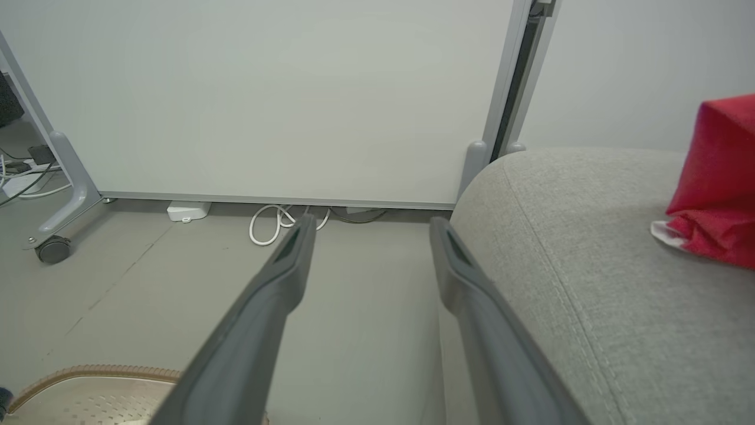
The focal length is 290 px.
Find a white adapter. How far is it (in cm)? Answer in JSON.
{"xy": [189, 209], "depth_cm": 76.1}
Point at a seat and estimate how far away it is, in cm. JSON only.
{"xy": [590, 265], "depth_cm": 18.8}
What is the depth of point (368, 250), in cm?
69.2
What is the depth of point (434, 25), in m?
0.486
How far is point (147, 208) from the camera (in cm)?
80.7
